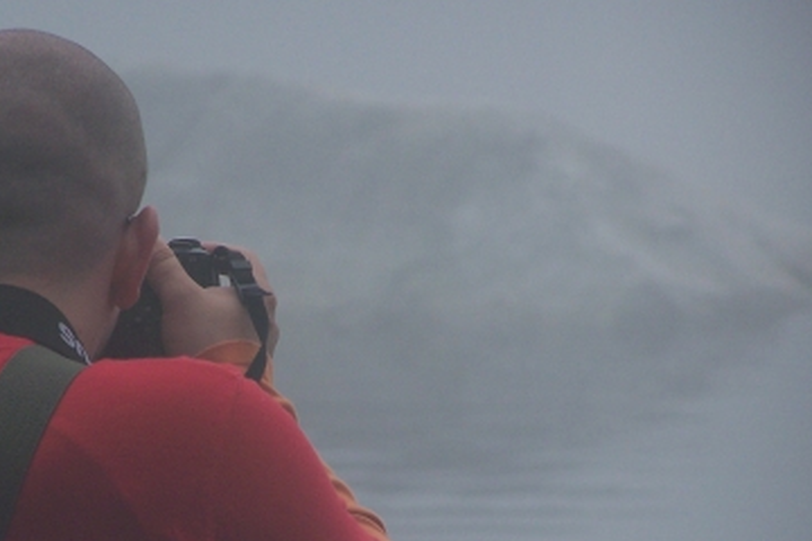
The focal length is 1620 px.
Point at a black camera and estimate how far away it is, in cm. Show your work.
Location: (149, 307)
Endpoints: (113, 357), (206, 251)
Size in the image = √((206 − 113)² + (357 − 251)²) = 141 px
Real size ≈ 10.0 cm
Distance = focal length × real size / size in the image = 1620 × 10.0 / 141 = 114.9 cm
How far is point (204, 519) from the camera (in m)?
0.919
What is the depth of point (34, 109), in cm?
103.1
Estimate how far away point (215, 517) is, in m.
0.920
